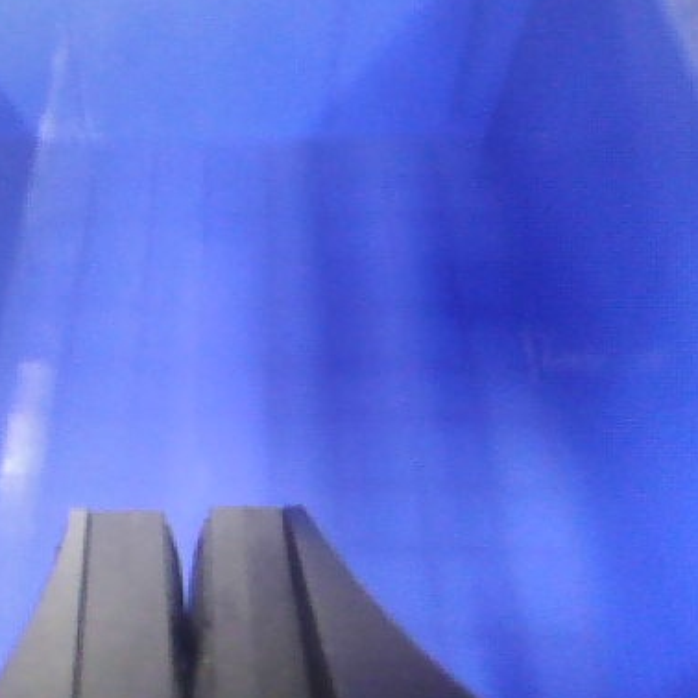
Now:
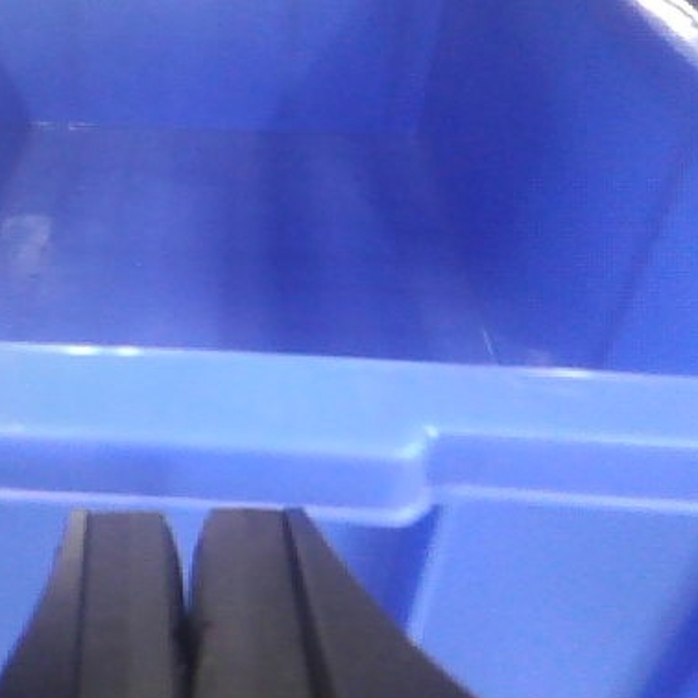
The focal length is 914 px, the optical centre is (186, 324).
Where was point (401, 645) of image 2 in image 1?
on the gripper
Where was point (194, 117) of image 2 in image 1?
[224, 126]
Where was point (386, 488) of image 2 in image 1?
out of view
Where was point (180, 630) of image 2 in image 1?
on the gripper
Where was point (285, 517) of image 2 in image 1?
on the gripper
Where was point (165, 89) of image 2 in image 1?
[189, 99]
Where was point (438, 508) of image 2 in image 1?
out of view
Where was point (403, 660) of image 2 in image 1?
on the gripper
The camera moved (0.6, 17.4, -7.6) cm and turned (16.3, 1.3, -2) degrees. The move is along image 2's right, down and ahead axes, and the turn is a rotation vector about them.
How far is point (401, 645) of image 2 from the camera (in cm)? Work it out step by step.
Same point in image 1: it moves with the camera, so can't triangulate
Depth ≈ 8.1 cm
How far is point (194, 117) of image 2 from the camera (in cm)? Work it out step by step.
Same point in image 1: (224, 126)
Lens distortion: small
Corrected for the turn = (224, 126) rotated by (-16.3, -1.3, 2) degrees = (205, 390)
Shift in y = 390 − 117 = 273 px
Pixels from centre = 390 − 324 = 66 px
Depth = (focal length × move down − pixels from centre × move ahead) / shift = (914 × 17.4 − 66 × (-7.6)) / 273 = (15903.6 − (-501.6)) / 273 = 16405.2 / 273 = 60.1 cm
